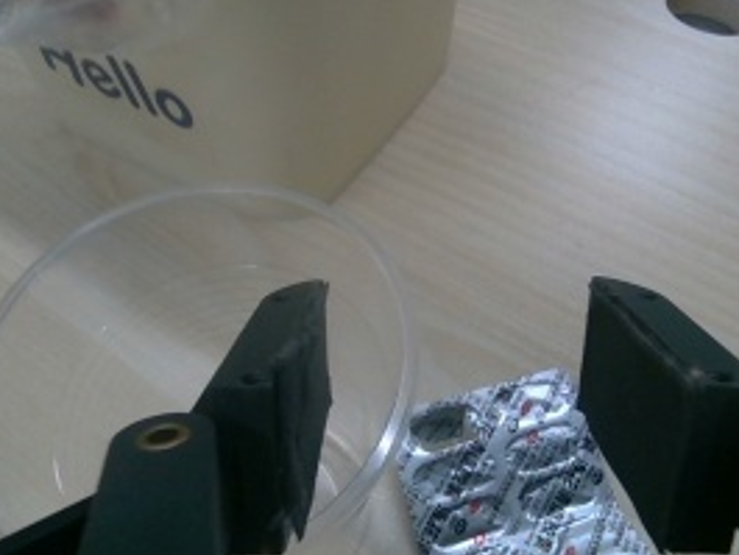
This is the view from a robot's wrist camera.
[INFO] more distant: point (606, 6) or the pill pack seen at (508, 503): point (606, 6)
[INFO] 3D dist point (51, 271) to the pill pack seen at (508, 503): 175 millimetres
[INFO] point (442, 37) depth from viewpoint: 262 millimetres
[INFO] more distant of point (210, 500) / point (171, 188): point (171, 188)
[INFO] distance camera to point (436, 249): 225 millimetres
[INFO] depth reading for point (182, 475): 62 millimetres
